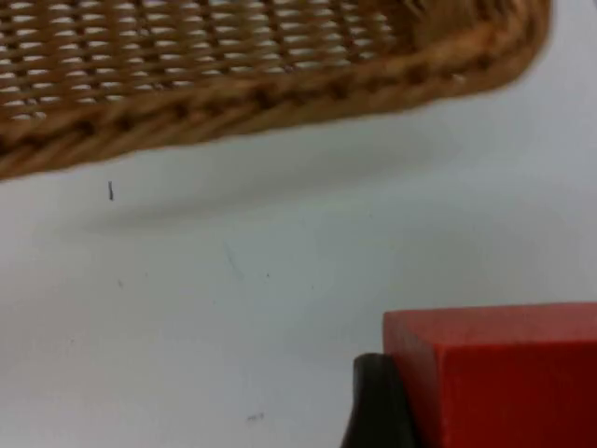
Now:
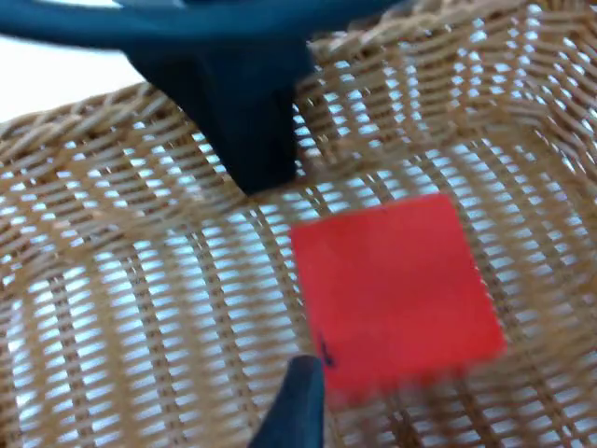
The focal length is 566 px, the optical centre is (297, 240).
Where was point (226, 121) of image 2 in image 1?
out of view
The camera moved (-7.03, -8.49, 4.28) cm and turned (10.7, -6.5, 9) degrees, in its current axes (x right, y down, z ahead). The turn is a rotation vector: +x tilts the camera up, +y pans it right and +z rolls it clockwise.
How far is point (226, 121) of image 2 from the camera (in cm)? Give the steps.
In image 1: out of view, so can't triangulate
Estimated depth ≈ 17.5 cm
